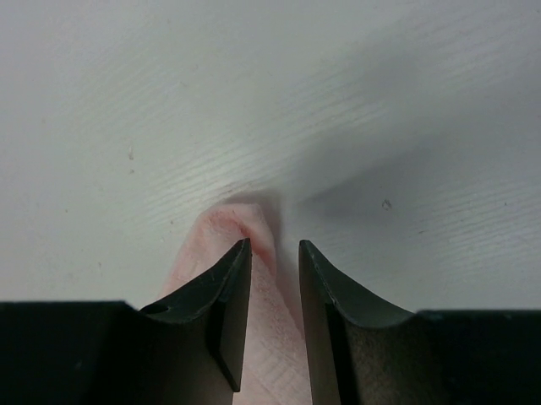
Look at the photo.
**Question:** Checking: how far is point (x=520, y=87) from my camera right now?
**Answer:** About 12.3 centimetres.

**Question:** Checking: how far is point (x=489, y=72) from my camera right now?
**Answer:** About 12.5 centimetres.

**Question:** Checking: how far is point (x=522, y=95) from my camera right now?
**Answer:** About 12.4 centimetres.

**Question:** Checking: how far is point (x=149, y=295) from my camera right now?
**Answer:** About 21.6 centimetres.

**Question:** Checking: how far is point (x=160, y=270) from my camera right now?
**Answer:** About 20.6 centimetres.

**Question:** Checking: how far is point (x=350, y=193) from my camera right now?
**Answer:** About 15.5 centimetres.

